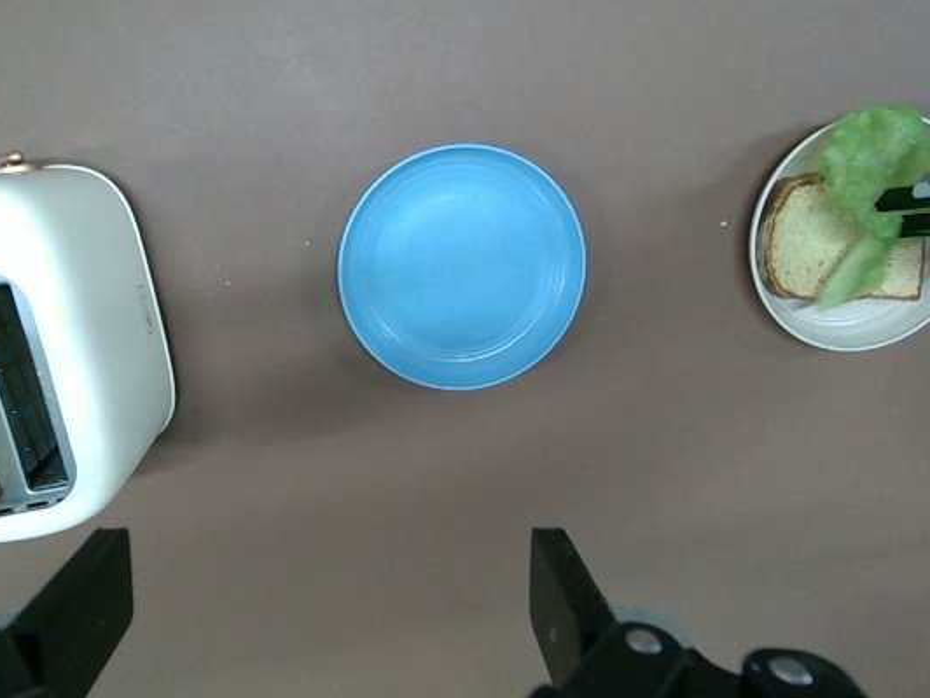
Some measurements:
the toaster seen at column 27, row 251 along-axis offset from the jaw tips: 0.225 meters
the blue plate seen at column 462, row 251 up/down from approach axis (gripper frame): 0.056 meters up
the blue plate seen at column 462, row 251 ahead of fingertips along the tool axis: 0.395 meters
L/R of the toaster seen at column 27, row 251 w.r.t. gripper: left
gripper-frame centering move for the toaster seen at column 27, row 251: 0.189 meters left, 0.062 meters up
